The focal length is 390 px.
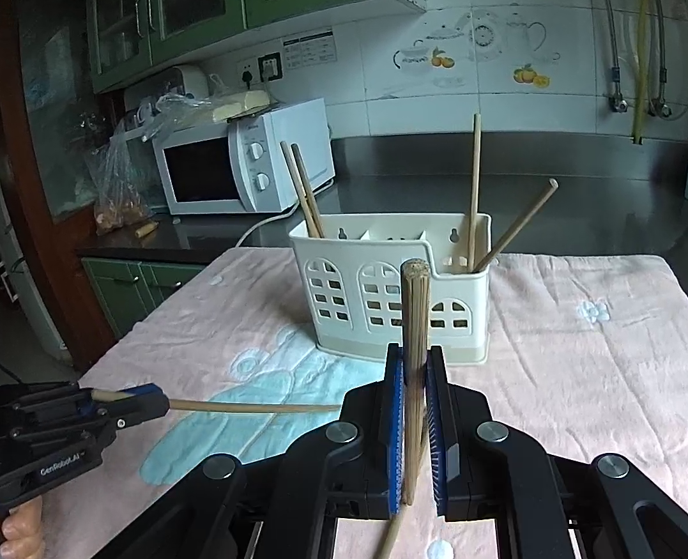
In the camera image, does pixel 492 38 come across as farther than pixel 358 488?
Yes

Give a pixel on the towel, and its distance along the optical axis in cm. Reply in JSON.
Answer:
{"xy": [589, 386], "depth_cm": 31.4}

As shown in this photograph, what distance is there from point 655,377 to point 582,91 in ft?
2.805

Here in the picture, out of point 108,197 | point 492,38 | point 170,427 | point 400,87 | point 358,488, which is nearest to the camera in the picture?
point 358,488

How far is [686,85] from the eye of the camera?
64.2cm

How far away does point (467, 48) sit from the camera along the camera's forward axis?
88.1cm

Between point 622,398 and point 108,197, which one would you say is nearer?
point 622,398

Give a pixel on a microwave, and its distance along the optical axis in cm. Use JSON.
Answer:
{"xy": [244, 166], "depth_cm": 89.5}

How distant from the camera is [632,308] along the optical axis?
1.281 ft

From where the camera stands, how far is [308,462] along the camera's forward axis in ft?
0.223

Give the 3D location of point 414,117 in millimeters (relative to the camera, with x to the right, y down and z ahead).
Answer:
(190, -461, 1039)

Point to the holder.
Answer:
(391, 297)

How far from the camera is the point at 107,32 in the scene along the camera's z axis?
958mm

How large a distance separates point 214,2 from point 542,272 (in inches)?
38.12

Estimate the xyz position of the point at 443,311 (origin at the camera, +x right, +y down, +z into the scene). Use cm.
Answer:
(9.2, 3.1, 36.1)

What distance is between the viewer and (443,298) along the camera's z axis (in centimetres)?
35.3

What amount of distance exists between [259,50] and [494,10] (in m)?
0.734

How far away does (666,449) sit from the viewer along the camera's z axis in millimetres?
224

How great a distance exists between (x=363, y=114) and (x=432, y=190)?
0.344 m

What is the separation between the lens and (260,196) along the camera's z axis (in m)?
0.927
